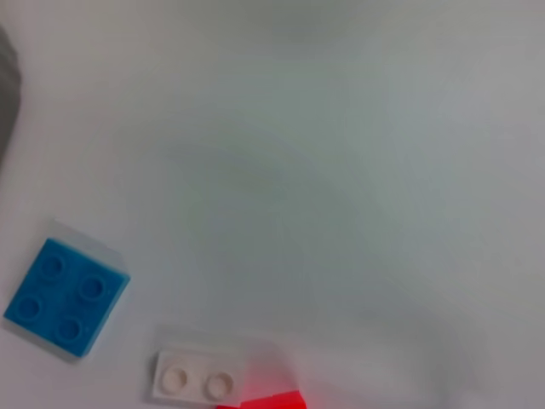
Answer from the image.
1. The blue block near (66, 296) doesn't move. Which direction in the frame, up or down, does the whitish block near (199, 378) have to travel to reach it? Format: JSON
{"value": "up"}
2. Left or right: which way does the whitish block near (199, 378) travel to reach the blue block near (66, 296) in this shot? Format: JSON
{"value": "left"}
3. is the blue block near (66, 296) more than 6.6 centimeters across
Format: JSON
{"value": false}
